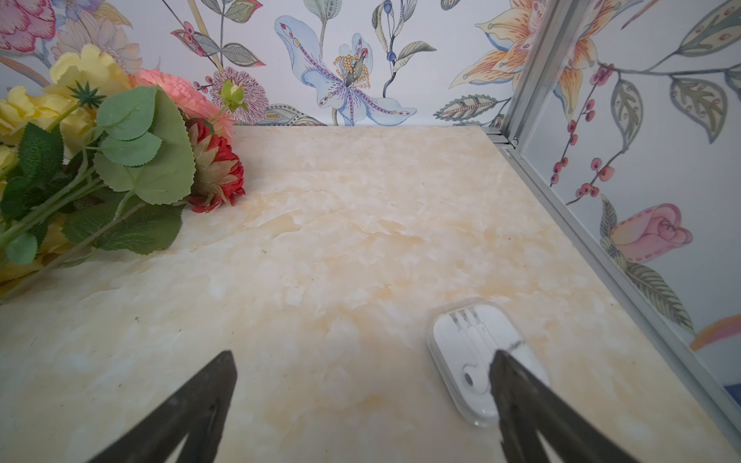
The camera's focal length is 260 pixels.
offset from gripper axis to the red bloom near (220, 171) (inches; use signs: + is right and up):
[-5.8, 0.5]
